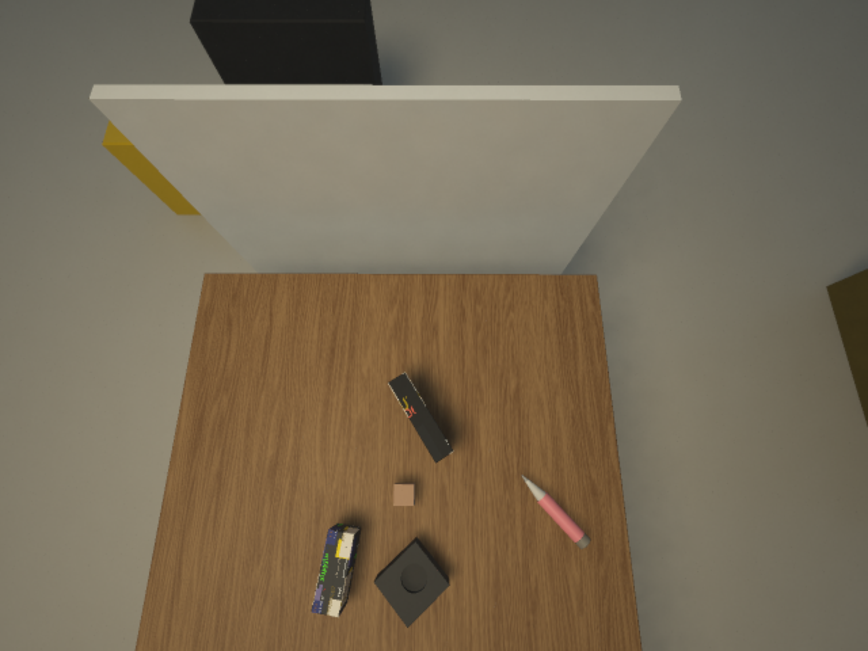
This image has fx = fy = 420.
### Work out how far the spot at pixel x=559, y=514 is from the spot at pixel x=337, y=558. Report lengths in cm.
27.9 cm

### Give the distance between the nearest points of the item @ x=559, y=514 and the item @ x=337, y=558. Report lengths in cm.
22.0 cm

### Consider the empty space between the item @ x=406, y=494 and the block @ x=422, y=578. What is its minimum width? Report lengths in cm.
3.9 cm

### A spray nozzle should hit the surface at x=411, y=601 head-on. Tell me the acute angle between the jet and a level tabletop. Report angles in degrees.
90°

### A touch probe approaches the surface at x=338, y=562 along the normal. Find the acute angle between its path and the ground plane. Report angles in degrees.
90°

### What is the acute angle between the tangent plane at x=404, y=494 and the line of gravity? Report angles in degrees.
90°

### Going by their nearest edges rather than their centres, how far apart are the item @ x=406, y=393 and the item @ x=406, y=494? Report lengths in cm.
3.8 cm

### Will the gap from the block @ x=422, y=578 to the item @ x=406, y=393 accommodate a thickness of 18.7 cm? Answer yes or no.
no

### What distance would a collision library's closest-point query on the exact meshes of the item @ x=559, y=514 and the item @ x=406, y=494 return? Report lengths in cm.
14.2 cm

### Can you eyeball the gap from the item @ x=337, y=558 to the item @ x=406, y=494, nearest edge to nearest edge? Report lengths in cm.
5.1 cm

